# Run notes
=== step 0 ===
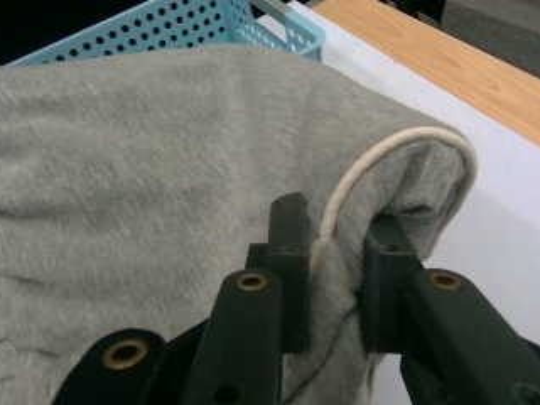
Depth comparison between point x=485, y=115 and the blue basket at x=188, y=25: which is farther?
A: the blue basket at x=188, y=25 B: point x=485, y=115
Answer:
A: the blue basket at x=188, y=25
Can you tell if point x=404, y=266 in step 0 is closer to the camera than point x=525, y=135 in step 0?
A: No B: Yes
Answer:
B: Yes
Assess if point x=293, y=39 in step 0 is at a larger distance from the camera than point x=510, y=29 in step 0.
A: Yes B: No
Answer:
B: No
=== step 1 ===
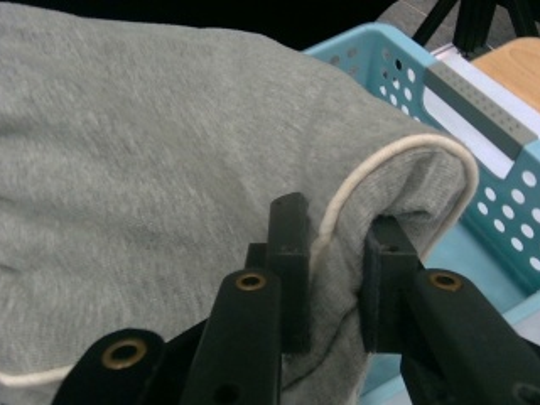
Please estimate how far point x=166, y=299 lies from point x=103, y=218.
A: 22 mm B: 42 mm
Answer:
B: 42 mm
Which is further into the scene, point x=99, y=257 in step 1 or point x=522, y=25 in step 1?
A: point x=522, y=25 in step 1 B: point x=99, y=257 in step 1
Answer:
A: point x=522, y=25 in step 1
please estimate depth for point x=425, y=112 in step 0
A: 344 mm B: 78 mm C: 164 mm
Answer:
A: 344 mm
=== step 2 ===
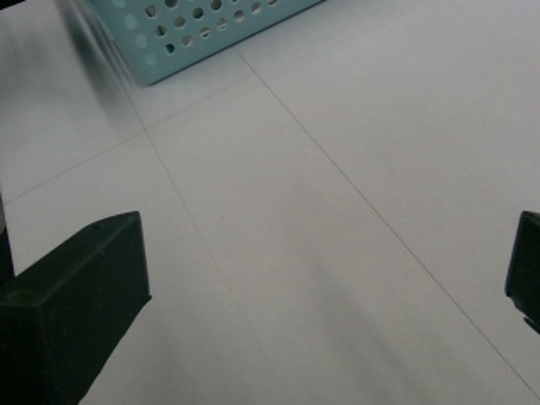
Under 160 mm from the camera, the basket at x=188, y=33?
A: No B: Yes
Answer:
A: No
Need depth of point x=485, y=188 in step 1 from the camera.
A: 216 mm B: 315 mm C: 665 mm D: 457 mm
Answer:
A: 216 mm
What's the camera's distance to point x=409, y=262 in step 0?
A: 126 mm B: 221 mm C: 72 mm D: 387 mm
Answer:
C: 72 mm
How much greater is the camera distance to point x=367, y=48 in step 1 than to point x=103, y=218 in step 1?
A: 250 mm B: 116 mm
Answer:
B: 116 mm
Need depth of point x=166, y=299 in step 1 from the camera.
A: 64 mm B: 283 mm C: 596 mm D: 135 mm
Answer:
D: 135 mm
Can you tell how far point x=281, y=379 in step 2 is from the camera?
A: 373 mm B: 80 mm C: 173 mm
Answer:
C: 173 mm
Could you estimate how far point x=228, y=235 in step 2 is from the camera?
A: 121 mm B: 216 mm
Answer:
B: 216 mm
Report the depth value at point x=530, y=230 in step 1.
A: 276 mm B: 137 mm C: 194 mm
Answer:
C: 194 mm
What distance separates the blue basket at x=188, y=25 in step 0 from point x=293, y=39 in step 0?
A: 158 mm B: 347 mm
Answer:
A: 158 mm
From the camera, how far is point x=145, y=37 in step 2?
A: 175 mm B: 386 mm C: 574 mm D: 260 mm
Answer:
D: 260 mm
